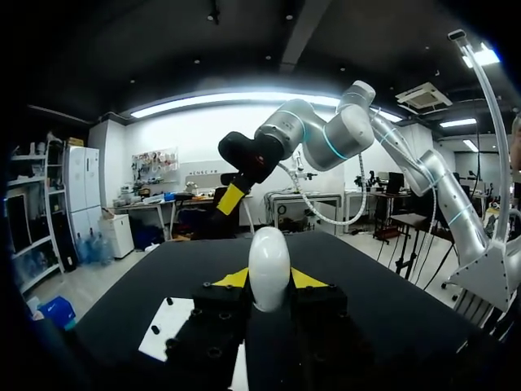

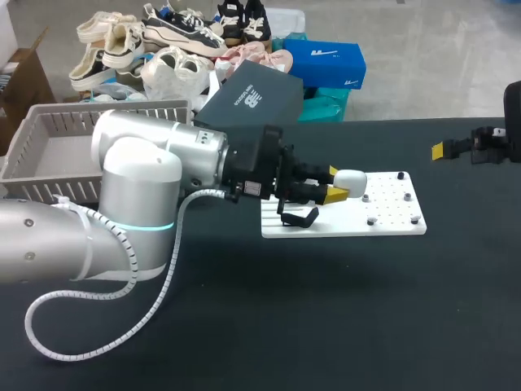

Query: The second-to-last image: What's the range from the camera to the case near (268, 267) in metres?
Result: 0.10 m.
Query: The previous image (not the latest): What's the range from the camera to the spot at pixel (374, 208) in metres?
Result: 3.31 m.
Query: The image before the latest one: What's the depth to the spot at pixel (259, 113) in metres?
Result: 2.96 m.
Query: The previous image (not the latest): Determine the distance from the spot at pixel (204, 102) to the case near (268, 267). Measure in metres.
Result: 3.20 m.
